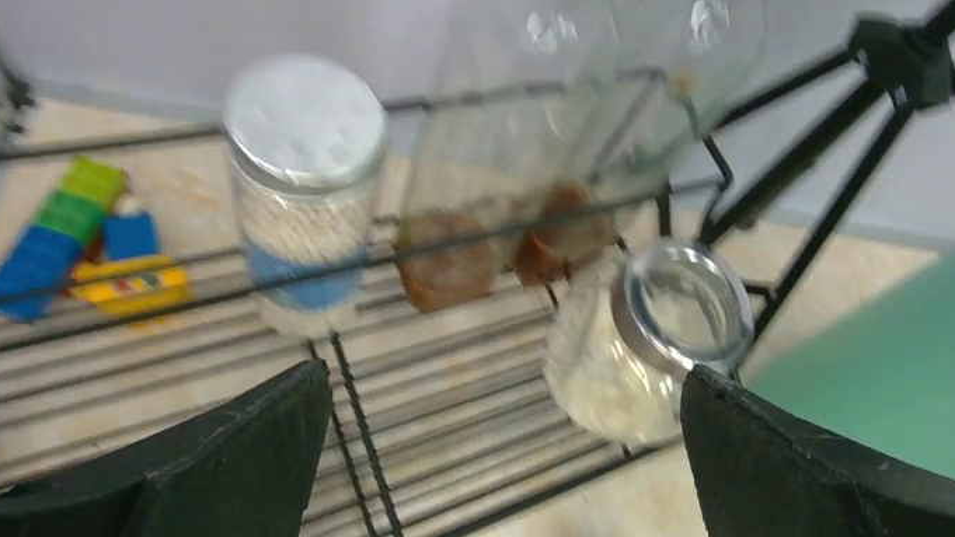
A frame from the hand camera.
Someone directly behind the camera, looking where it looks, wants to face the silver-lidded jar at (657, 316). Should they turn left or right?
right
To carry something from the silver-lidded jar over to the round silver lid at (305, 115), which direction in the camera image does the arm travel, left or right?
left
If this image loads line by line from the top down, which of the silver-lidded jar or the round silver lid appears on screen first?
the round silver lid
Suppose two copies of the round silver lid slid sideways at the same speed in opposite directions. Which way, right or left, is the one that exits the photo last going?
right
